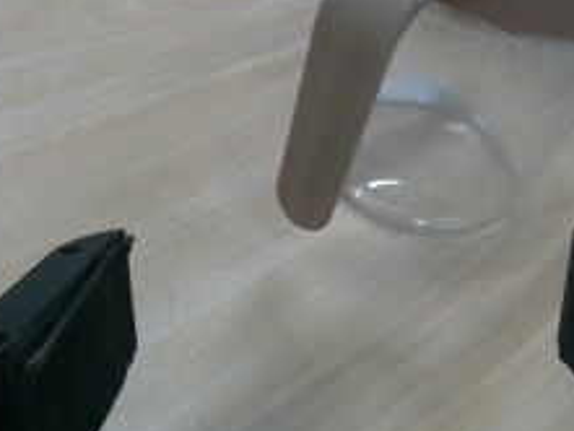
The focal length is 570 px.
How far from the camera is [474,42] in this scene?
131 mm

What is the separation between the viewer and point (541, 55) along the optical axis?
0.132 meters

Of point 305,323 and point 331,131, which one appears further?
point 305,323

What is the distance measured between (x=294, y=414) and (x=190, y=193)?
0.077 metres

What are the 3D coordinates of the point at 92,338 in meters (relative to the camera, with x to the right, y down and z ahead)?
(-0.028, 0.018, 0.081)

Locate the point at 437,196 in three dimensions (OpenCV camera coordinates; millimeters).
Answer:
(46, -6, 172)

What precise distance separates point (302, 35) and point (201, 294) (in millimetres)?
135

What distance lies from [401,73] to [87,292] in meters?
0.100

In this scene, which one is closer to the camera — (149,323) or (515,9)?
(515,9)

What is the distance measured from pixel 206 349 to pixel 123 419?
0.026 meters

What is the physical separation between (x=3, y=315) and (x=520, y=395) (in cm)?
13.5

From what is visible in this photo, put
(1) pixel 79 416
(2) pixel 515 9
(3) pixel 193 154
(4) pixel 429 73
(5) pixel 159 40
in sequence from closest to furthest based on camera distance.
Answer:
(1) pixel 79 416 < (2) pixel 515 9 < (4) pixel 429 73 < (3) pixel 193 154 < (5) pixel 159 40

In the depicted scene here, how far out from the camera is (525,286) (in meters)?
0.177

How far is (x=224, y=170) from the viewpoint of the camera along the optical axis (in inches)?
7.50

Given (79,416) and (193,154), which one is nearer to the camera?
(79,416)

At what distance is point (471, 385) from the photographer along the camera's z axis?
154mm

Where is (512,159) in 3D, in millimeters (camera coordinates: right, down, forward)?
(66, -16, 162)

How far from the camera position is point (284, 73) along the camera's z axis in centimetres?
22.7

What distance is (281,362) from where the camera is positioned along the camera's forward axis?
5.94 inches

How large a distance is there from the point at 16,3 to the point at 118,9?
3.9 cm

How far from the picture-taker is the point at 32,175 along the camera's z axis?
17.9cm

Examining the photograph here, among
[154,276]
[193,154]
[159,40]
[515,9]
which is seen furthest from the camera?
[159,40]

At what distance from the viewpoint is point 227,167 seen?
191 mm
